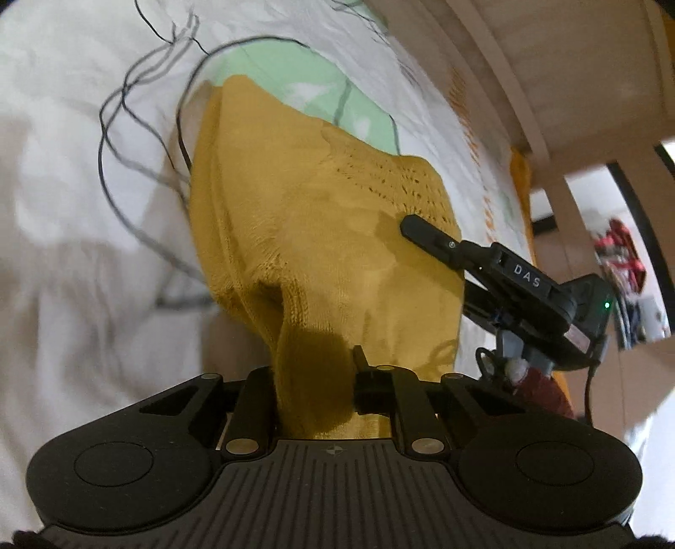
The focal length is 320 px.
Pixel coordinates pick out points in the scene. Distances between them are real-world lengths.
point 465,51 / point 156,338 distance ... 113.8 centimeters
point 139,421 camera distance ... 6.2 centimeters
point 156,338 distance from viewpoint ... 10.7 centimeters
